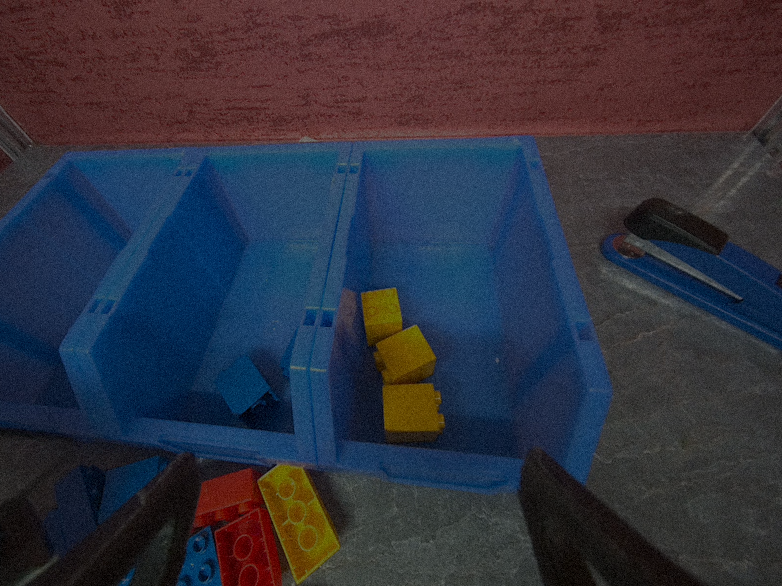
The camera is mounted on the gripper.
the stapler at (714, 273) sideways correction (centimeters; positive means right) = 30
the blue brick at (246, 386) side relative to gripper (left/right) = left
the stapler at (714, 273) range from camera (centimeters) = 27
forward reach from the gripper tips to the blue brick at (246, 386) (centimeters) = 14
